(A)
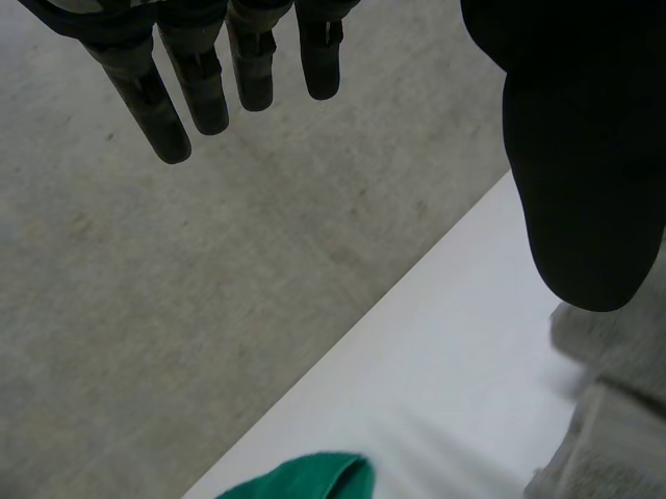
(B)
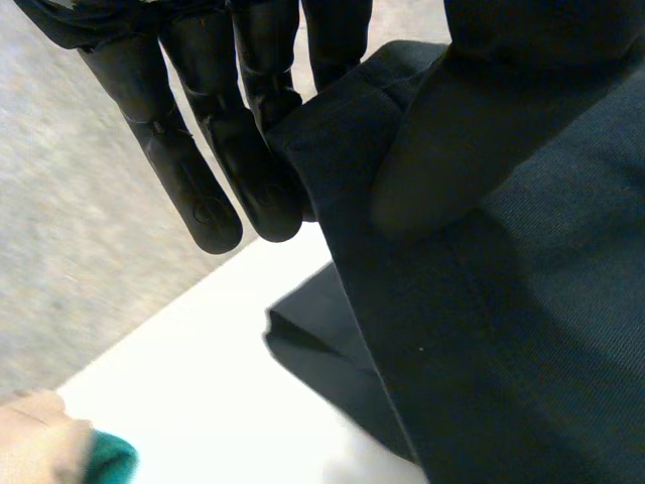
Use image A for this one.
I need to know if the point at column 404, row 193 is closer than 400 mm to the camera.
no
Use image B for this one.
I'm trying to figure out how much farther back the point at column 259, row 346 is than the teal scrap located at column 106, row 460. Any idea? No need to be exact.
Depth difference is 71 mm.
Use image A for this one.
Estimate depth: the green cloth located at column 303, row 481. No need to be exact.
Maybe 390 mm.
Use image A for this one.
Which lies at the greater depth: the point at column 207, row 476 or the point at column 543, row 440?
The point at column 207, row 476, I'd say.
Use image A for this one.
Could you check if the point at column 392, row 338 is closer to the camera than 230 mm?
no
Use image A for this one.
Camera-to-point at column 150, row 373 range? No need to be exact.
Close to 624 mm.
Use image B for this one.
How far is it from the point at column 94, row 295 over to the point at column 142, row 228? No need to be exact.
The distance is about 119 mm.
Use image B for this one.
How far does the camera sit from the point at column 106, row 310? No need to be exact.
The depth is 585 mm.
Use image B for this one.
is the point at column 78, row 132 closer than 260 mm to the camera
no
